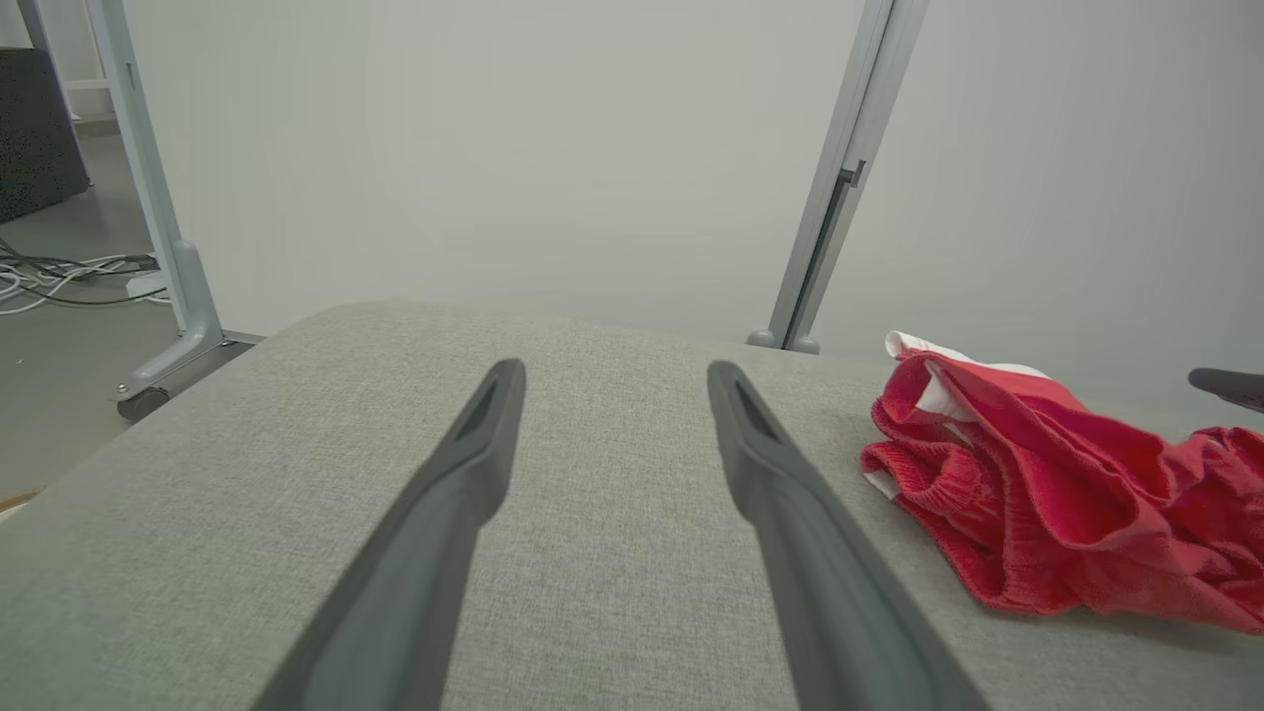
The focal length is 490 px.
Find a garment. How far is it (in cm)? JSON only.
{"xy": [1077, 512], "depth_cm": 19.2}
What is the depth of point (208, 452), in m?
0.268
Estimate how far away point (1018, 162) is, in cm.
62.3
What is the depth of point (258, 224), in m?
0.800
